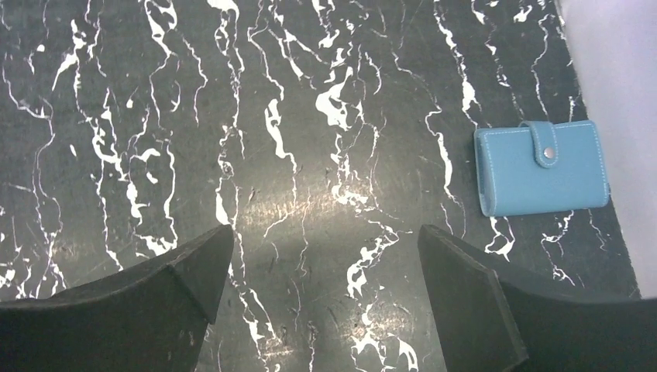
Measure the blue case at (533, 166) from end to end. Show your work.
Actual size: about 10.5 cm
Edges: (477, 171), (603, 161)
Size in the image = sqrt((603 - 477)^2 + (171 - 161)^2) = 126 px
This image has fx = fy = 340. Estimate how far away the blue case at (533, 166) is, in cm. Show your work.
Depth = focal length * actual size / size in the image = 340 * 10.5 / 126 = 28.3 cm
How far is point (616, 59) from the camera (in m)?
0.310
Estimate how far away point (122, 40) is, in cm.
29.2
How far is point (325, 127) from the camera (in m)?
0.295
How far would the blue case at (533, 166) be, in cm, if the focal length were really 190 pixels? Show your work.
Depth = focal length * actual size / size in the image = 190 * 10.5 / 126 = 15.8 cm
